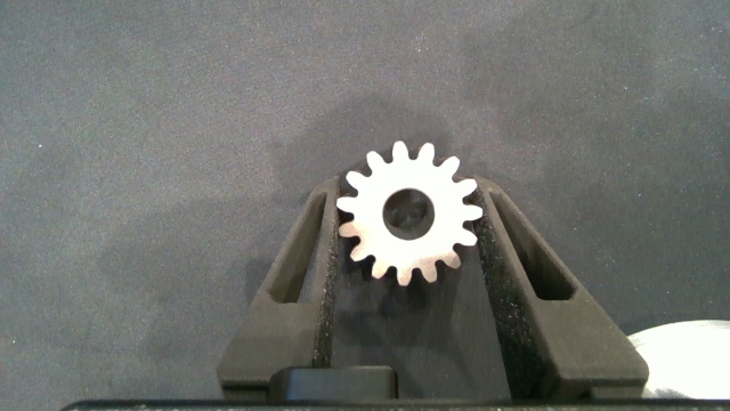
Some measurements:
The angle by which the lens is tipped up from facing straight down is 6°.
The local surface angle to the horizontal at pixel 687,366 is 1°.
